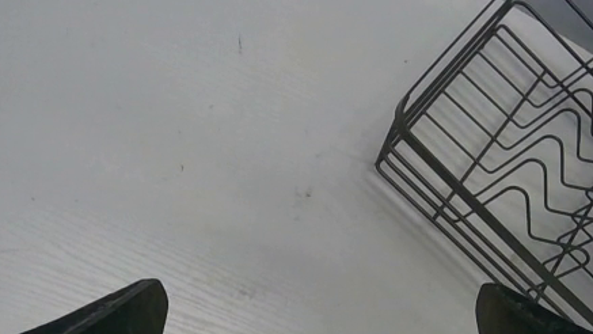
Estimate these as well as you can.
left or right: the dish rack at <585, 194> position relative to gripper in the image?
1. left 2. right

2.

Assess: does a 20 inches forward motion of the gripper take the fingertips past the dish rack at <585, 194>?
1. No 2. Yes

2.

